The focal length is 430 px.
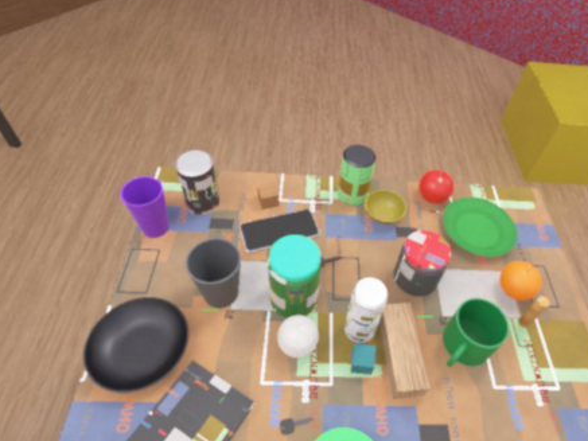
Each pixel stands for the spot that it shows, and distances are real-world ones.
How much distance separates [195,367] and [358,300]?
0.279 metres

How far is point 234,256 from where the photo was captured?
0.739 m

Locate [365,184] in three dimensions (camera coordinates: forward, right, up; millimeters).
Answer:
(867, 146, 72)

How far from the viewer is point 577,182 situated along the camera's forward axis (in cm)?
220.6

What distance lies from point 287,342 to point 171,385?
188 mm

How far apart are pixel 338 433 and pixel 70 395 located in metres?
1.295

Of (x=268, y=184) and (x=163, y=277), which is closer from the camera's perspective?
(x=163, y=277)

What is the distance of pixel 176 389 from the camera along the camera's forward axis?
68.2cm

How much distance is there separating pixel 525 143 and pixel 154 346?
220.4cm

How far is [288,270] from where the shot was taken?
25.78 inches

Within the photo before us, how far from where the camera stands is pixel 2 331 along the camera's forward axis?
173.1cm

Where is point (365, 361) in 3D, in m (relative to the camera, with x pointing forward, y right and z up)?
(0.679, 0.114, -0.221)

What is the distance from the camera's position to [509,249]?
82.5cm

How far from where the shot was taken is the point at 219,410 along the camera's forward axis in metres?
0.662

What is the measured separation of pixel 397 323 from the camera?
712 millimetres
